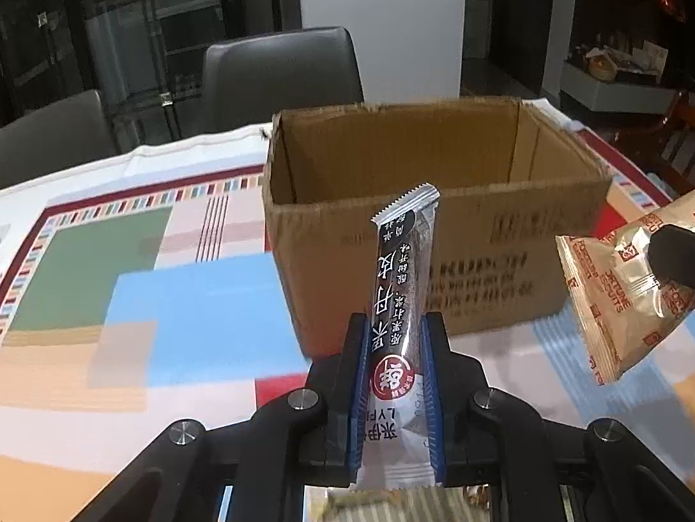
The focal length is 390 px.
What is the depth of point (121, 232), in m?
0.428
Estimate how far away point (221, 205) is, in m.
0.470
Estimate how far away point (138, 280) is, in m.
0.364
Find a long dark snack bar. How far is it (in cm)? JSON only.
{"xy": [400, 276], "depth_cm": 12.8}
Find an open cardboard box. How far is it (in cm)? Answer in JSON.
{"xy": [432, 167], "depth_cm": 37.5}
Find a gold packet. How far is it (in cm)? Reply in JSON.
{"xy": [610, 295], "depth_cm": 14.9}
